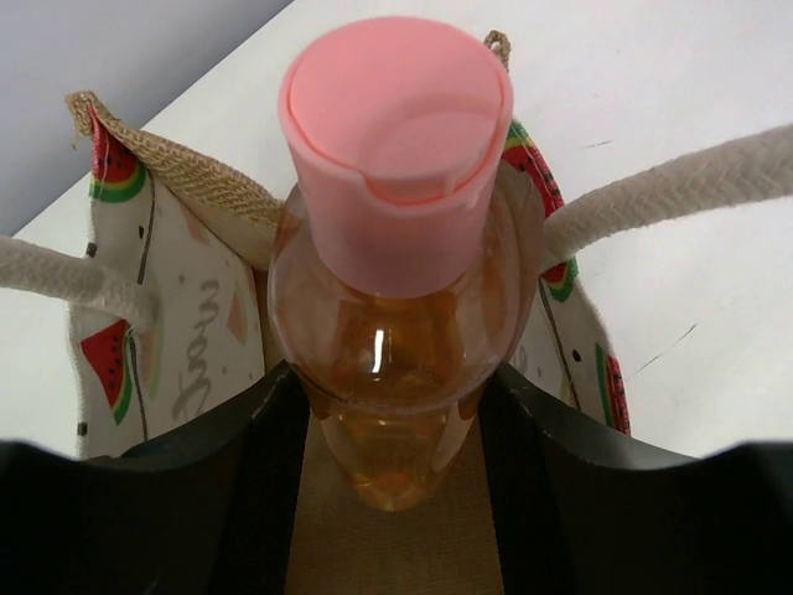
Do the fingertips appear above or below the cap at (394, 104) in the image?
below
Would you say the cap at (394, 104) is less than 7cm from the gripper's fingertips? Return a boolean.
false
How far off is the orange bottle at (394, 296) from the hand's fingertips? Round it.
0.07m
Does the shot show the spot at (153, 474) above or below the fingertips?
below
